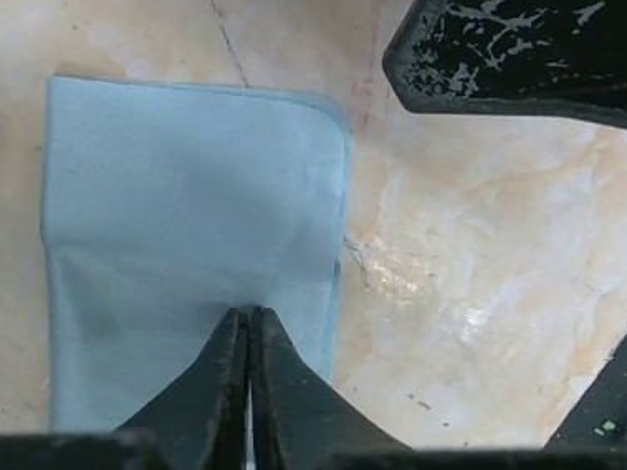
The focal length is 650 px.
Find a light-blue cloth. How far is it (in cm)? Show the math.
Position in the image: (194, 199)
Opposite edges: (47, 253), (339, 270)
Span in the image = sqrt((339 - 47)^2 + (270 - 253)^2) = 292 px
Real span ≈ 6.7 cm
Distance from the camera = focal length * real span / span in the image = 650 * 6.7 / 292 = 14.9 cm
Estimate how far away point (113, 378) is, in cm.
15.3
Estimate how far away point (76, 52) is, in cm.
14.2
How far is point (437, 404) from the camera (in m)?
0.15
